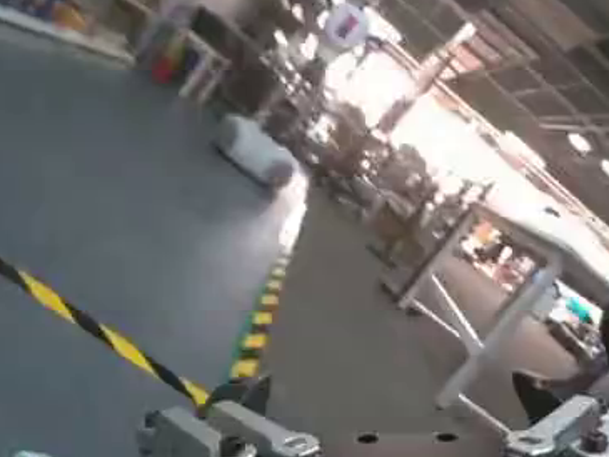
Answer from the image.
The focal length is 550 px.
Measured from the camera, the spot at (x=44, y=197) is 4.9 feet away.
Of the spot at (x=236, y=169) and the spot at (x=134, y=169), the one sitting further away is the spot at (x=236, y=169).
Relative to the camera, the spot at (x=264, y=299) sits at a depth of 6.4 feet.
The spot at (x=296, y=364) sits 5.3 feet from the camera.
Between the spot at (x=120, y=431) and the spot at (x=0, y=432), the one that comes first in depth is the spot at (x=0, y=432).
